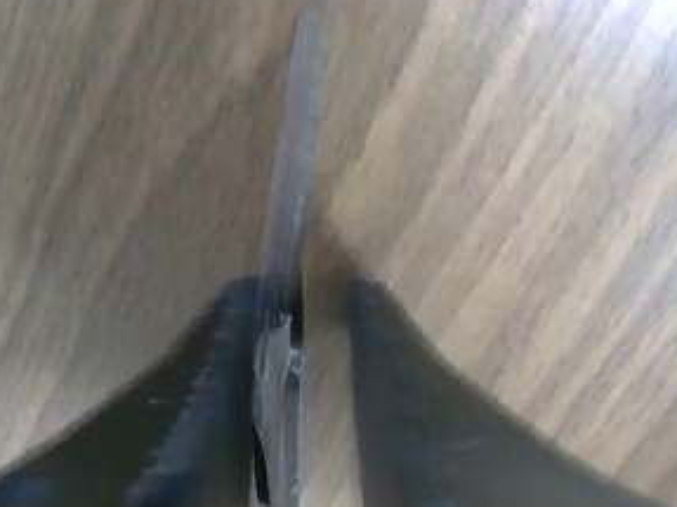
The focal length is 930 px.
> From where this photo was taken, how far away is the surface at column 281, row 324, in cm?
Roughly 14.2 centimeters from the viewpoint.
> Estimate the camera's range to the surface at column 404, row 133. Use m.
It's 0.135 meters away.
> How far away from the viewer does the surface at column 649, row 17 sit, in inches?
Somewhere near 5.1 inches.
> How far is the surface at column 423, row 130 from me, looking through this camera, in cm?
It's about 13.5 centimeters away.
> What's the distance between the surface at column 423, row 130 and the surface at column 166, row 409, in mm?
Around 60 millimeters.
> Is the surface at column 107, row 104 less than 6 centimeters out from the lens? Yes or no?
no
